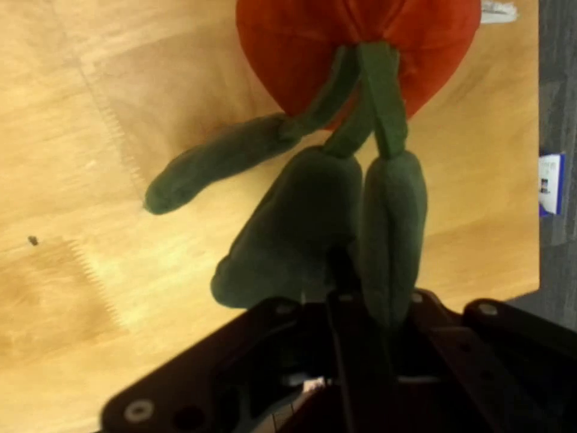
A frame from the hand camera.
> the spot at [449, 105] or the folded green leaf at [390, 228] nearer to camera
The folded green leaf at [390, 228].
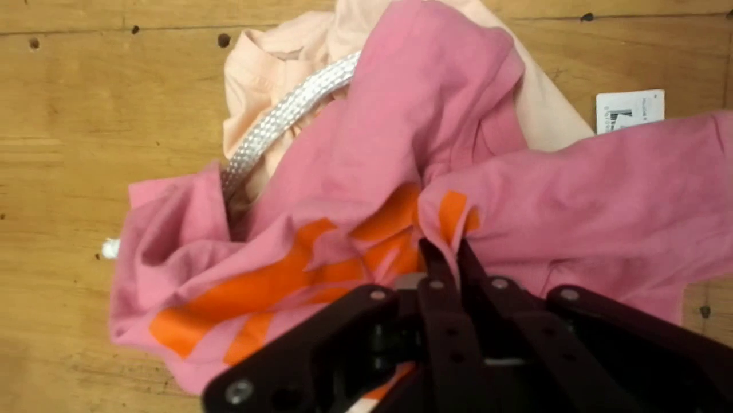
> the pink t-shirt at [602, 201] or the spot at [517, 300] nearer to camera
The spot at [517, 300].
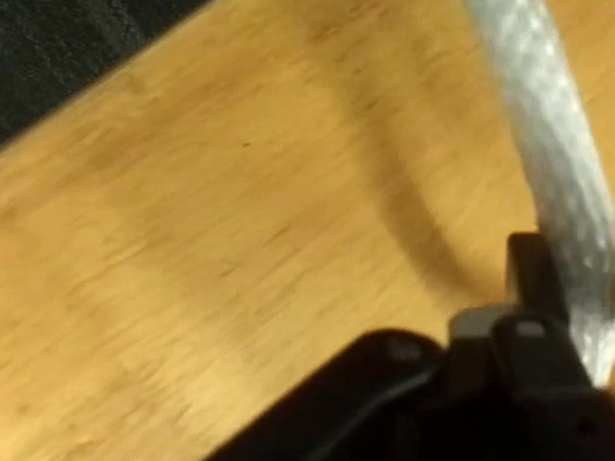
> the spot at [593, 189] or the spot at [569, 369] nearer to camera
The spot at [569, 369].
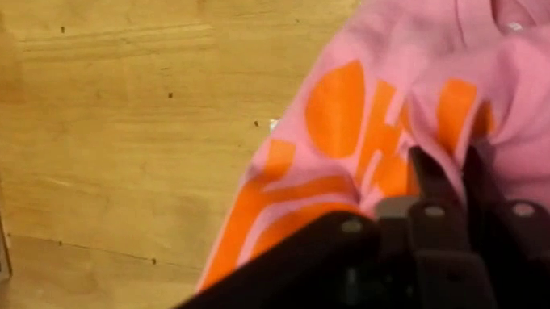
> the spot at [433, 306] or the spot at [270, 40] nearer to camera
The spot at [433, 306].
